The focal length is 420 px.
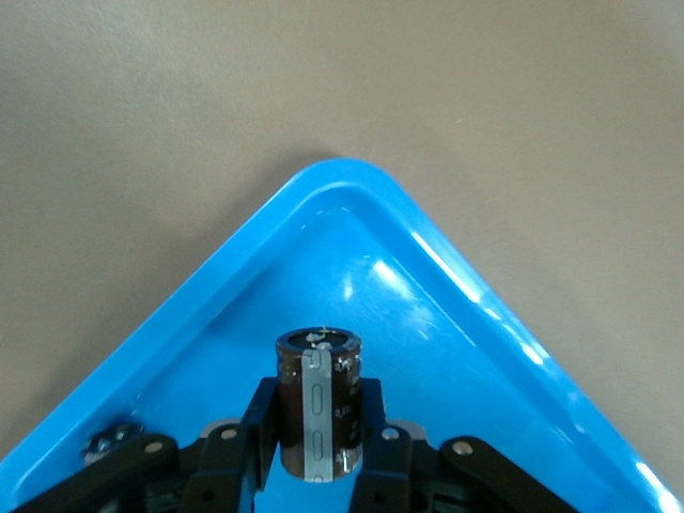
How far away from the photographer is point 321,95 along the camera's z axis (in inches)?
8.65

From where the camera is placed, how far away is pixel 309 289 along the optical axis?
230 millimetres

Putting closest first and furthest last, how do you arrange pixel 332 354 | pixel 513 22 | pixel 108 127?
pixel 332 354 < pixel 108 127 < pixel 513 22

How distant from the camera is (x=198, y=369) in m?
0.23

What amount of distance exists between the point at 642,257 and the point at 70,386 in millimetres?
346

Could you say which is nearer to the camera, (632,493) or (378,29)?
(378,29)

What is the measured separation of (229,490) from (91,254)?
17.5 cm

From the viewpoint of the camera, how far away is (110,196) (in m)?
0.21

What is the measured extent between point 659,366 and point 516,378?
0.11 m

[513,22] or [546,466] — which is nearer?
[513,22]

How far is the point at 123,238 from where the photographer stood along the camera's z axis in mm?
216

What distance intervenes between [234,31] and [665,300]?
1.001 feet

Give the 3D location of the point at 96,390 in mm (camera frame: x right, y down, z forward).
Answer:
(-117, 61, 194)

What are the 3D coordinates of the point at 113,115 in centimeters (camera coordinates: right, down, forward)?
(-11.7, -7.3, 20.7)

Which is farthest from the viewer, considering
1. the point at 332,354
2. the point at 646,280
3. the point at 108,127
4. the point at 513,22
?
the point at 646,280

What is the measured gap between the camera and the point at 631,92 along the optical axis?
0.798 ft

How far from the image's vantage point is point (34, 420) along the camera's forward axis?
0.728ft

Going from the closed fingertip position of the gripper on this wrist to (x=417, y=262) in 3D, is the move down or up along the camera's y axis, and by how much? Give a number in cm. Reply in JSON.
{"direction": "up", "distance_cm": 6.2}

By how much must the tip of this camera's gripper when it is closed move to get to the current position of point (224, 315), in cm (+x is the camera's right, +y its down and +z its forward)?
(-5.5, -3.2, 6.1)

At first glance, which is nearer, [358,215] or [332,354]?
[332,354]

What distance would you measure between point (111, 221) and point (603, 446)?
293 mm

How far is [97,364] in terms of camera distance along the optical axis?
222 mm

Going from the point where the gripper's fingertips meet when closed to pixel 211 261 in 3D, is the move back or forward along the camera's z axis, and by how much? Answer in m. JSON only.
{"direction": "forward", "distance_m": 0.028}

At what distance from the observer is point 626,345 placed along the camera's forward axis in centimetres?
26.6

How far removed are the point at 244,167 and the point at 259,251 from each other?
0.05 m

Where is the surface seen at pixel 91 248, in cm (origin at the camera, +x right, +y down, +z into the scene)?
(-13.2, -0.7, 21.4)

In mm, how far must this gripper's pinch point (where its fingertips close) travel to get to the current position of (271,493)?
113
